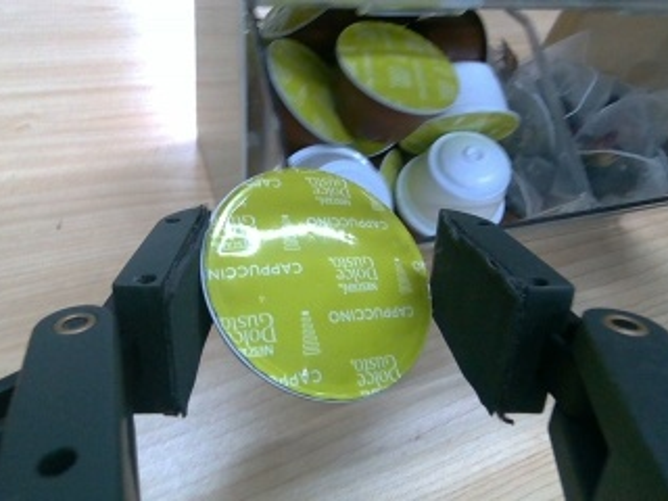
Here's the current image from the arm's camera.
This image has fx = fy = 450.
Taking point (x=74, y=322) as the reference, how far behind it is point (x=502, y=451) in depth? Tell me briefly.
Around 13.2 cm, I think.
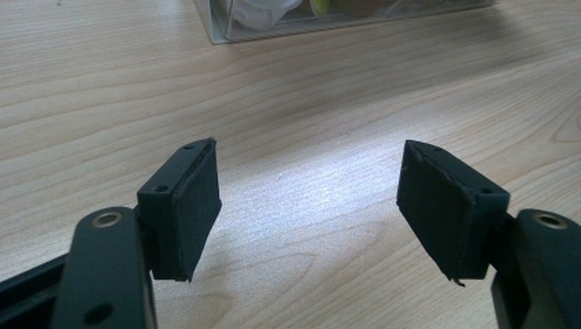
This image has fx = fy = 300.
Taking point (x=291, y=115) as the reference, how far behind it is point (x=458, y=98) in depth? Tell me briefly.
Around 2.9 cm, I think.
